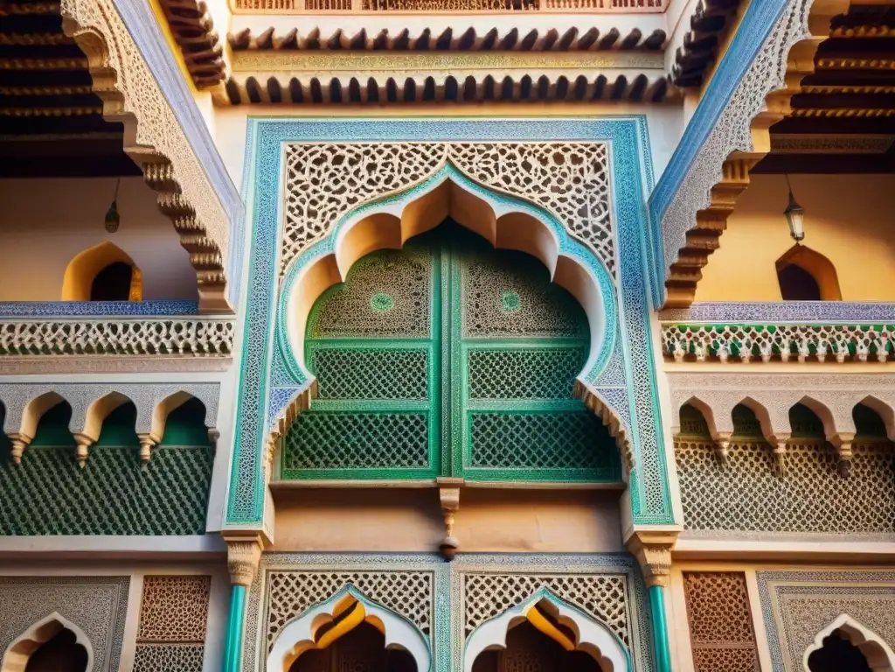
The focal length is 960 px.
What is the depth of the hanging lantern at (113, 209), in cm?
595.3
